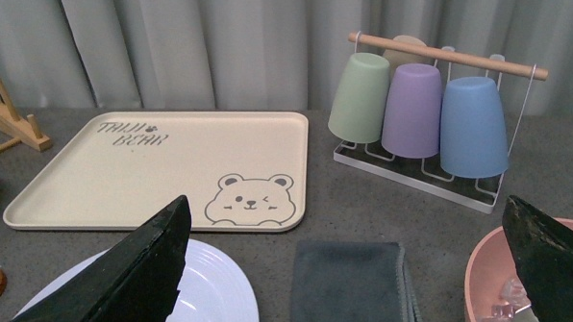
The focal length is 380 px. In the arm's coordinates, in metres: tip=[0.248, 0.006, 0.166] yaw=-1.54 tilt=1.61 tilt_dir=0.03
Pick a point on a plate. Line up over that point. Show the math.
Plate: at (216, 309)
Going straight down, the gripper lands: below the image
Gap right in the image: about -0.100 m
Gap up in the image: about 0.152 m
Image right, in the arm's axes = (cos(yaw), sin(yaw)) = (cos(-1.54), sin(-1.54)) = (0.031, -1.000)
Image up, in the arm's axes = (-sin(yaw), cos(yaw)) = (1.000, 0.031)
Move = gap right * image right + gap up * image up = -0.100 * (0.031, -1.000) + 0.152 * (1.000, 0.031) = (0.149, 0.105) m
Target = tip + move = (0.248, 0.006) + (0.149, 0.105) = (0.397, 0.111) m
Distance to move = sqrt(0.149^2 + 0.105^2) = 0.182 m
Lined up before the move (within 0.02 m)? 0.182 >= 0.02, so no
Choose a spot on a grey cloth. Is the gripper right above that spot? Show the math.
Grey cloth: at (351, 295)
Going straight down, the gripper lands: below the image
Gap right in the image: about 0.026 m
Gap up in the image: about 0.170 m
Image right, in the arm's axes = (cos(yaw), sin(yaw)) = (cos(-1.54), sin(-1.54)) = (0.031, -1.000)
Image up, in the arm's axes = (-sin(yaw), cos(yaw)) = (1.000, 0.031)
Move = gap right * image right + gap up * image up = 0.026 * (0.031, -1.000) + 0.170 * (1.000, 0.031) = (0.171, -0.021) m
Target = tip + move = (0.248, 0.006) + (0.171, -0.021) = (0.419, -0.015) m
Distance to move = sqrt(0.171^2 + (-0.021)^2) = 0.172 m
Lined up (within 0.02 m)? 0.172 >= 0.02, so no
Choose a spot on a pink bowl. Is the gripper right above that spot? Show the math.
Pink bowl: at (484, 271)
Going straight down, the gripper lands: below the image
Gap right in the image: about 0.137 m
Gap up in the image: about 0.149 m
Image right, in the arm's axes = (cos(yaw), sin(yaw)) = (cos(-1.54), sin(-1.54)) = (0.031, -1.000)
Image up, in the arm's axes = (-sin(yaw), cos(yaw)) = (1.000, 0.031)
Move = gap right * image right + gap up * image up = 0.137 * (0.031, -1.000) + 0.149 * (1.000, 0.031) = (0.153, -0.132) m
Target = tip + move = (0.248, 0.006) + (0.153, -0.132) = (0.401, -0.126) m
Distance to move = sqrt(0.153^2 + (-0.132)^2) = 0.202 m
Lined up (within 0.02 m)? 0.202 >= 0.02, so no
